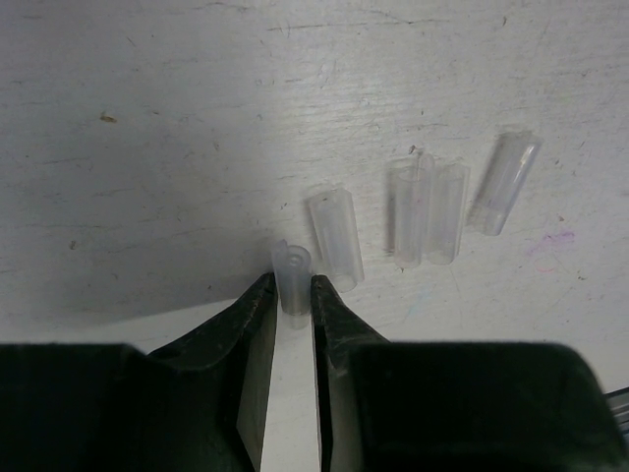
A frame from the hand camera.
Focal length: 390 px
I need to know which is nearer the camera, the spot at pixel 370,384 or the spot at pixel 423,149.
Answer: The spot at pixel 370,384.
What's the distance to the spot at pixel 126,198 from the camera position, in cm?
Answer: 11.5 cm.
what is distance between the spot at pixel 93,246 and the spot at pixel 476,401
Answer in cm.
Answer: 12.2 cm.
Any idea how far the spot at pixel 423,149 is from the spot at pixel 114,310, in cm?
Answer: 12.3 cm.
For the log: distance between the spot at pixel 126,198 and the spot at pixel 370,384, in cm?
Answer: 10.5 cm.
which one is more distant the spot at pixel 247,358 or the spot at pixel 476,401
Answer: The spot at pixel 247,358.
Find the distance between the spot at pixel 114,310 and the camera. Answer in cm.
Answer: 13.8 cm.
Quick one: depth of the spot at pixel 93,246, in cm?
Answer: 12.1 cm.
